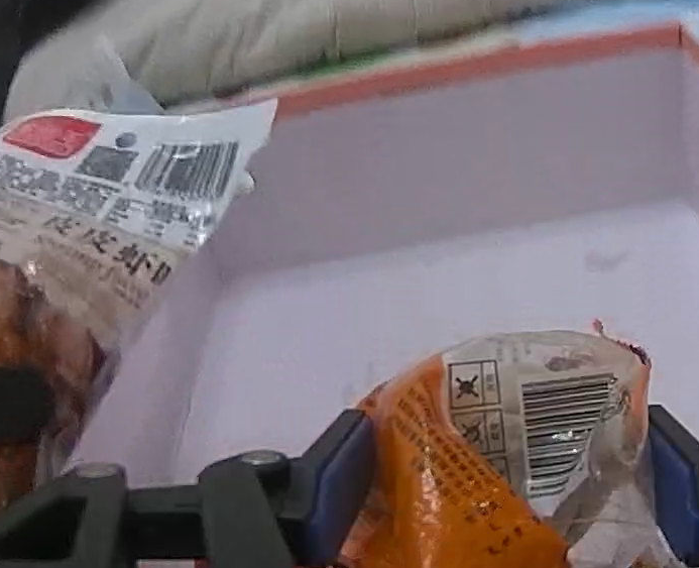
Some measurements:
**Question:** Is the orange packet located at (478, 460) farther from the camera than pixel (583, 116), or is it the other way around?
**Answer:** Pixel (583, 116)

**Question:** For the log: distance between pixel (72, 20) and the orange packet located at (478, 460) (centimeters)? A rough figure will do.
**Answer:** Approx. 76 cm

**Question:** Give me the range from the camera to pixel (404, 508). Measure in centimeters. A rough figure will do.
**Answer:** Approx. 12 cm

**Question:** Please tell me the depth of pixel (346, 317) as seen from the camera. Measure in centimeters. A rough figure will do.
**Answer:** Approx. 42 cm

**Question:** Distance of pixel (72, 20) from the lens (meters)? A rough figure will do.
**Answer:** Approx. 0.73 m

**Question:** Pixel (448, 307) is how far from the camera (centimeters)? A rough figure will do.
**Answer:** Approx. 40 cm

